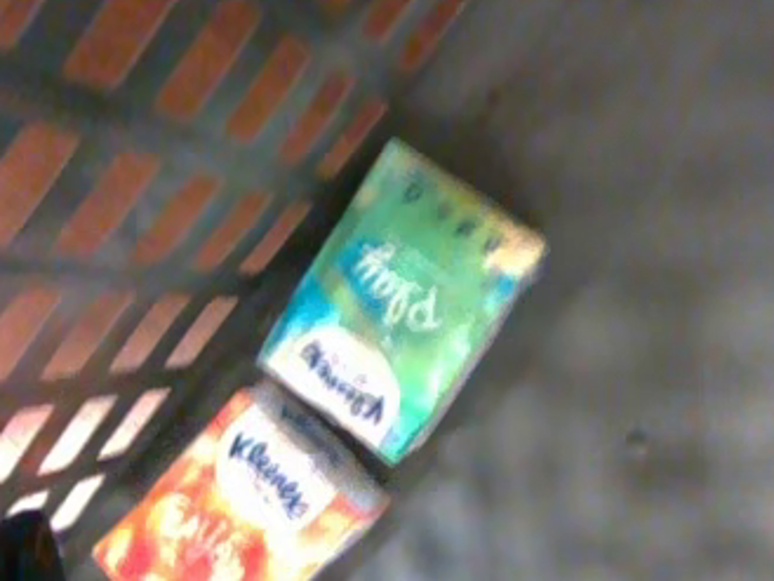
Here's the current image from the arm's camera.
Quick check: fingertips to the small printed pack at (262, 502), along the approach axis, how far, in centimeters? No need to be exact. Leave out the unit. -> 10
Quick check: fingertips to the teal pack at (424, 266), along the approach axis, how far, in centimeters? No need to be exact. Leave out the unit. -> 11
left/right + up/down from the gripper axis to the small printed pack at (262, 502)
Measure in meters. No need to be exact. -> 0.05 to the left and 0.08 down
